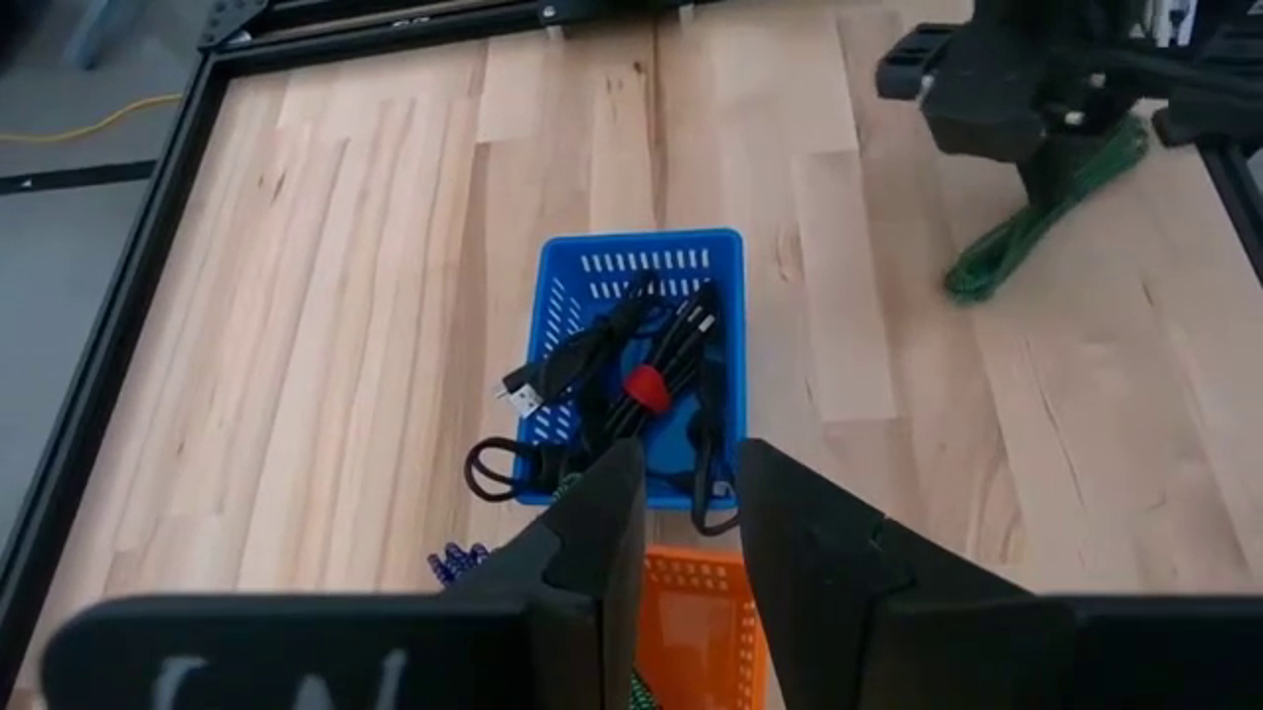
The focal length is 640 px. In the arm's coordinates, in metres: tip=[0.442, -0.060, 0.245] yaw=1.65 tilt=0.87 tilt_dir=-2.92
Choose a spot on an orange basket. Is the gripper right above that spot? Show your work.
Orange basket: at (699, 641)
Going straight down, the gripper lands at: (739, 630)
Gap right in the picture ≈ -0.019 m
Gap up in the picture ≈ -0.004 m
Picture right, in the arm's axes = (cos(yaw), sin(yaw)) = (cos(1.65), sin(1.65)) = (-0.079, 0.997)
Picture up, in the arm's axes = (-sin(yaw), cos(yaw)) = (-0.997, -0.079)
Move = gap right × picture right + gap up × picture up = -0.019 × (-0.079, 0.997) + (-0.004) × (-0.997, -0.079) = (0.005, -0.019) m
Goal = tip + move = (0.442, -0.060) + (0.005, -0.019) = (0.447, -0.079) m
Distance to move = √(0.005² + (-0.019)²) = 0.01965 m
Lined up (within 0.02 m)? 0.01965 < 0.02, so yes
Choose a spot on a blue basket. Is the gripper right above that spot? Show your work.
Blue basket: at (589, 265)
Going straight down, the gripper lands at: (739, 630)
Gap right in the picture ≈ -0.070 m
Gap up in the picture ≈ 0.199 m
Picture right, in the arm's axes = (cos(yaw), sin(yaw)) = (cos(1.65), sin(1.65)) = (-0.079, 0.997)
Picture up, in the arm's axes = (-sin(yaw), cos(yaw)) = (-0.997, -0.079)
Move = gap right × picture right + gap up × picture up = -0.070 × (-0.079, 0.997) + 0.199 × (-0.997, -0.079) = (-0.193, -0.086) m
Goal = tip + move = (0.442, -0.060) + (-0.193, -0.086) = (0.249, -0.146) m
Distance to move = √((-0.193)² + (-0.086)²) = 0.211 m
Lined up (within 0.02 m)? 0.211 ≥ 0.02, so no
